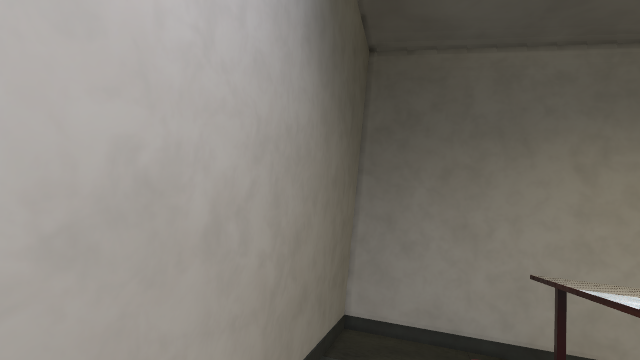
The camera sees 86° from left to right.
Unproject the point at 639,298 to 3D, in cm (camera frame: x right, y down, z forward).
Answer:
(128.6, 47.7, 138.8)

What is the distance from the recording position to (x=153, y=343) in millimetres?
808

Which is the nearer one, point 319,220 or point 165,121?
point 165,121

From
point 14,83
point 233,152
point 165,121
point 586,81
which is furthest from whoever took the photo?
point 586,81

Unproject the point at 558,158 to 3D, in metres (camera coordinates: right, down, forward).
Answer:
(2.015, -0.182, 2.914)

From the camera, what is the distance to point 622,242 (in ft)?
8.873

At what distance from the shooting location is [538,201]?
9.520ft

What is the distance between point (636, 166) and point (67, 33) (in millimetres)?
3676

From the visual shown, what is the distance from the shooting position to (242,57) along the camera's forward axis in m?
1.108

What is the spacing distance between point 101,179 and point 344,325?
289.3 centimetres

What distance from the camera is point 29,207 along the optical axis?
52.9 centimetres

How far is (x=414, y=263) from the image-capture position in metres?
3.079

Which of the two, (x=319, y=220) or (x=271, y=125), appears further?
(x=319, y=220)

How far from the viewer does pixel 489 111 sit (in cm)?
311.9

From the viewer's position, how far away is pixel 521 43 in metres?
3.088

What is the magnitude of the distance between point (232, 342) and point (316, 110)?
1228 millimetres

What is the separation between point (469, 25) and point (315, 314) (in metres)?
2.618

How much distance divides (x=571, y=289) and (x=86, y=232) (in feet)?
5.963

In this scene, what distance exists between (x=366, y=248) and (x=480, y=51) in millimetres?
2126

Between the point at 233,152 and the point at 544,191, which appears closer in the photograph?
the point at 233,152

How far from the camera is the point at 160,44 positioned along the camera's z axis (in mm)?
765

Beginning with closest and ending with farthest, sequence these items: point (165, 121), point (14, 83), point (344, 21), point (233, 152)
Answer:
point (14, 83) < point (165, 121) < point (233, 152) < point (344, 21)

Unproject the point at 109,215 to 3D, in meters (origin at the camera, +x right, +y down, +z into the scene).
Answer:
(-0.407, 0.069, 0.668)
